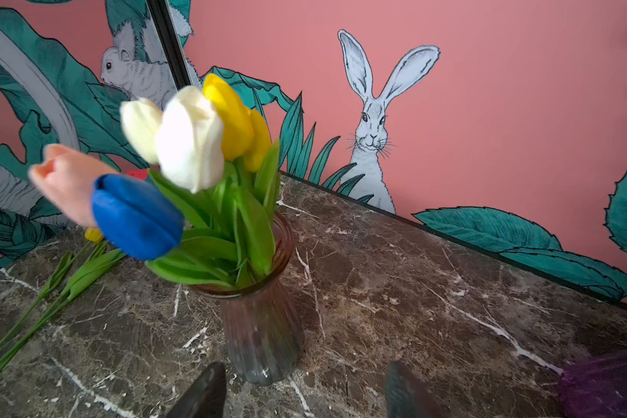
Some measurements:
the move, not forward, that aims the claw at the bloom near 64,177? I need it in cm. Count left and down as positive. 11.6, -5.1
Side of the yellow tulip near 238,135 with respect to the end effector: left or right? left
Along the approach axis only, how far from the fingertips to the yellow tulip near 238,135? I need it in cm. 10.2
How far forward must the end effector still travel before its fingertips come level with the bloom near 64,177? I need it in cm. 5.7
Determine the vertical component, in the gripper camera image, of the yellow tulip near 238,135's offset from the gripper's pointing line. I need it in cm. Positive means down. -6.2
